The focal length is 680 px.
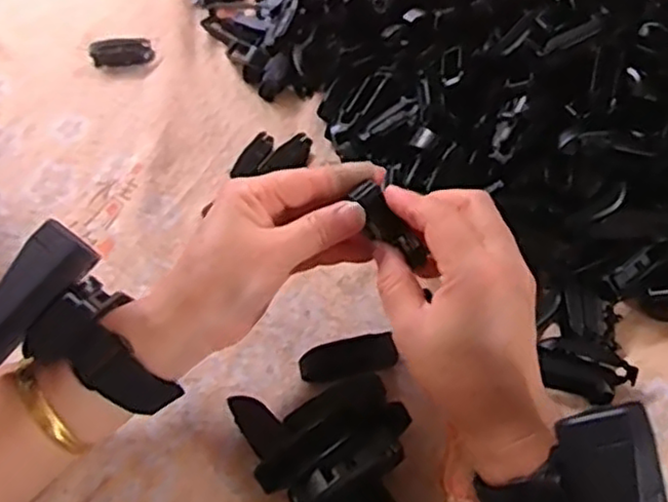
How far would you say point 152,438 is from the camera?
1.278ft

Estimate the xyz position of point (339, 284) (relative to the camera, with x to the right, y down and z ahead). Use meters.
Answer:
(0.004, 0.021, 0.439)

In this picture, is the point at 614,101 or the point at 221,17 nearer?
the point at 614,101

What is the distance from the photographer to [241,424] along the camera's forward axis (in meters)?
0.382

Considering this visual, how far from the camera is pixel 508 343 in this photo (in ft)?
1.004

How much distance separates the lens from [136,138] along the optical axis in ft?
1.706

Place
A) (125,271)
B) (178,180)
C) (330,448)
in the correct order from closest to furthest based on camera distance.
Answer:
(330,448) < (125,271) < (178,180)

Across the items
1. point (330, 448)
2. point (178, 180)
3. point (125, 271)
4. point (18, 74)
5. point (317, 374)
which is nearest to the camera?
point (330, 448)

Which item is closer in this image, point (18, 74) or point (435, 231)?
point (435, 231)

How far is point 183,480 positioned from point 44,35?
425 millimetres

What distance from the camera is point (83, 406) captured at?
342 mm

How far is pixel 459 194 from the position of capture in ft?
1.117

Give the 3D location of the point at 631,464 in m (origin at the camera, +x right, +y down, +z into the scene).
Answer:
(0.114, 0.082, 0.258)

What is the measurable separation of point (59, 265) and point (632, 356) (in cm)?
31.6

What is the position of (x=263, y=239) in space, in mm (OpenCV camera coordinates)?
(-35, -6, 343)

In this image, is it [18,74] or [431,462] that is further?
[18,74]

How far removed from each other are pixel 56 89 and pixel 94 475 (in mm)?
326

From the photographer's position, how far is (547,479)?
10.87 inches

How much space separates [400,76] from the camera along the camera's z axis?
523 mm

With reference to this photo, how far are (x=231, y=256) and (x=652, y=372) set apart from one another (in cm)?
24.7

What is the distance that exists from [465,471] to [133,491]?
0.564 ft

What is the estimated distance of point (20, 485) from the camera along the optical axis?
0.352 m

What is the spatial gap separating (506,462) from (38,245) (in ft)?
0.770
